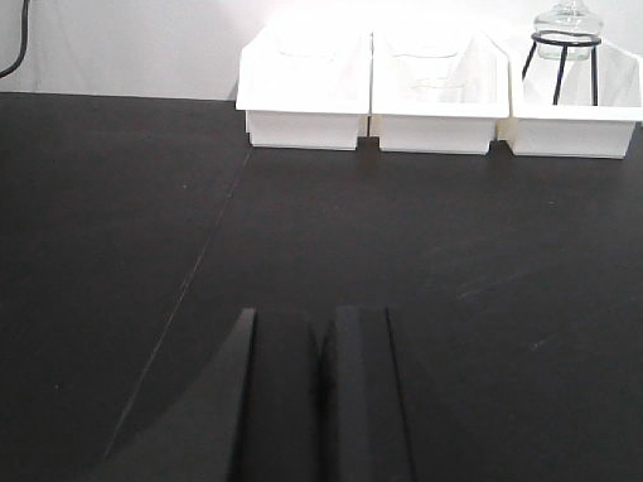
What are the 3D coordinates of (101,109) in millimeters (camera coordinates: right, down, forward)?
(-310, -186, 871)

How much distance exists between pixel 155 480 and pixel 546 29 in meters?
0.756

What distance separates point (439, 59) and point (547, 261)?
0.434 metres

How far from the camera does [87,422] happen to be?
1.169ft

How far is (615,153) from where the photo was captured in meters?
0.724

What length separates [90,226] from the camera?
22.08 inches

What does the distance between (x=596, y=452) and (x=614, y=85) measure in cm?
54.1

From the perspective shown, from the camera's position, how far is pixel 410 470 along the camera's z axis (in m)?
0.076

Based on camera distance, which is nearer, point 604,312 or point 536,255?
point 604,312

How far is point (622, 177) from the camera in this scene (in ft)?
2.224

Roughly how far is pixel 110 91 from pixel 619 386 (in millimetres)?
805

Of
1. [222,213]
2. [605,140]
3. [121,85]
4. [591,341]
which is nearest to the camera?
[591,341]

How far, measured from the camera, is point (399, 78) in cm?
82.0

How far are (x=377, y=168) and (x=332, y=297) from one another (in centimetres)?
26.1

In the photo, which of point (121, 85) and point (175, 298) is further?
point (121, 85)

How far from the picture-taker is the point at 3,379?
385mm

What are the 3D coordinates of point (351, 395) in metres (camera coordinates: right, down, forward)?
(0.004, 0.021, 0.089)

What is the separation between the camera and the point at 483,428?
355mm

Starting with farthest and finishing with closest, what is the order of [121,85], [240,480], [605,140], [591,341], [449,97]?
[121,85]
[449,97]
[605,140]
[591,341]
[240,480]

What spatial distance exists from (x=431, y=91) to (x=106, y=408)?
652 millimetres

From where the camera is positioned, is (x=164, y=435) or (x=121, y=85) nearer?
(x=164, y=435)

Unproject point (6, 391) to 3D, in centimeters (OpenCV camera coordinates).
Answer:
(-18.4, 8.8, 37.5)

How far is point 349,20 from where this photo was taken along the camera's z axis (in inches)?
33.97
